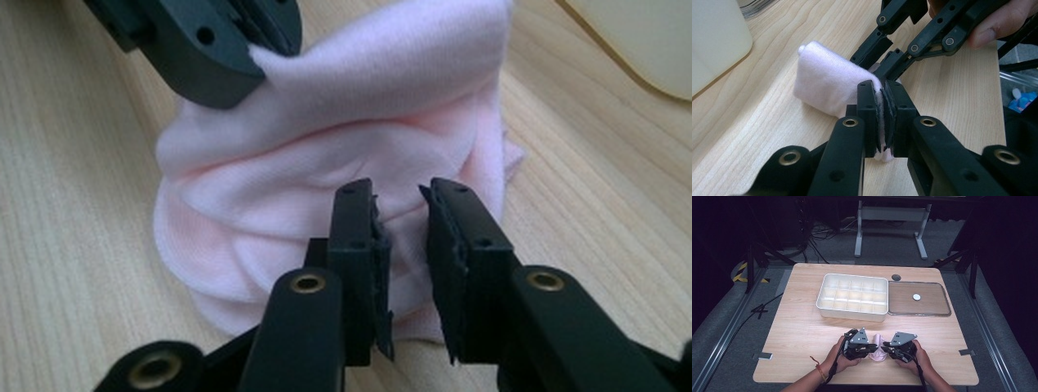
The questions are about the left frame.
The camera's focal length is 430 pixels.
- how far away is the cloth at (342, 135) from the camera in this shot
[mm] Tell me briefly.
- Along the camera's viewing axis, the cloth at (342, 135) is 95 millimeters out.
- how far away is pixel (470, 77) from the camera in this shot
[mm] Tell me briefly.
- Along the camera's viewing axis, pixel (470, 77) is 90 millimeters out.
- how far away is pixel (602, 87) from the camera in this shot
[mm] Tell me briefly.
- Along the camera's viewing axis, pixel (602, 87) is 150 millimeters out.
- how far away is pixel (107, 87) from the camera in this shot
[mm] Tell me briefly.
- Along the camera's viewing axis, pixel (107, 87) is 140 millimeters out.
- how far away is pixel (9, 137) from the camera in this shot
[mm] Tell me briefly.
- Along the camera's viewing axis, pixel (9, 137) is 131 millimeters out.
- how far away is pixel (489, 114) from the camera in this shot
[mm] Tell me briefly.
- Along the camera's viewing axis, pixel (489, 114) is 97 millimeters out.
